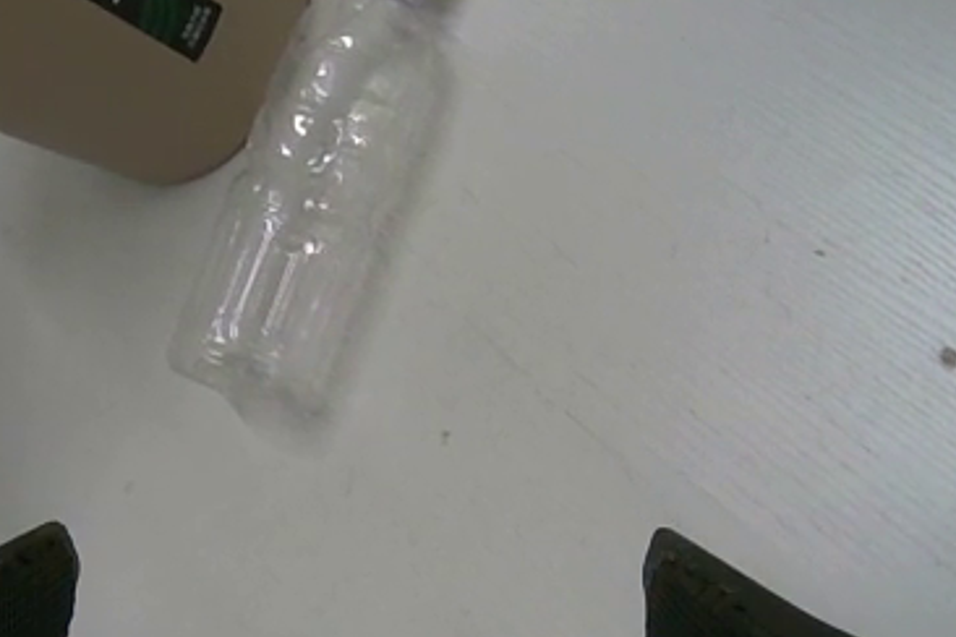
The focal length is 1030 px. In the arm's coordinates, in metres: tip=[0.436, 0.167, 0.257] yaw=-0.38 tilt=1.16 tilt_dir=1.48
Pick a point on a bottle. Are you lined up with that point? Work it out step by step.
Bottle: at (343, 126)
Going straight down, the gripper lands at: (762, 599)
Error right in the image ≈ -0.154 m
Error up in the image ≈ 0.200 m
Image right, in the arm's axes = (cos(yaw), sin(yaw)) = (cos(-0.38), sin(-0.38)) = (0.929, -0.371)
Image up, in the arm's axes = (-sin(yaw), cos(yaw)) = (0.371, 0.929)
Move = error right × image right + error up × image up = -0.154 × (0.929, -0.371) + 0.200 × (0.371, 0.929) = (-0.069, 0.243) m
New position = tip + move = (0.436, 0.167) + (-0.069, 0.243) = (0.367, 0.410) m
Distance to move = √((-0.069)² + 0.243²) = 0.253 m
Lined up (within 0.02 m)? 0.253 ≥ 0.02, so no
